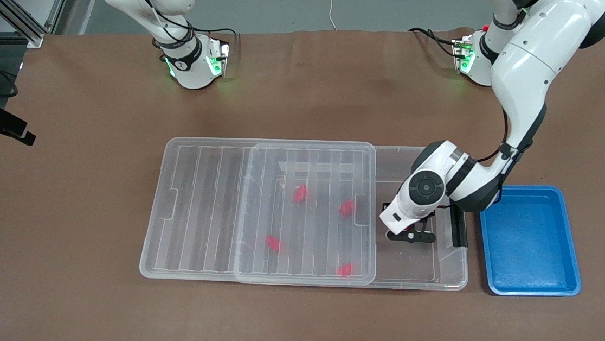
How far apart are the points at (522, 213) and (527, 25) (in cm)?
64.2
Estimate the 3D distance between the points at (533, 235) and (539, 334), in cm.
28.7
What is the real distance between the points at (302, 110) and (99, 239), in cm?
78.7
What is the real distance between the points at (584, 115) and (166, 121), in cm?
149.2
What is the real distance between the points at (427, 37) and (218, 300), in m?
1.21
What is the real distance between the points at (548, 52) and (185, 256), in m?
0.90
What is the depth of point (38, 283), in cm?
105.8
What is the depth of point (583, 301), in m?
1.01
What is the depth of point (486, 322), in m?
1.00
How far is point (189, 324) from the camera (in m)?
1.02
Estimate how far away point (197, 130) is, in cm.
125.0
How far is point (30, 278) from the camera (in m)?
1.06
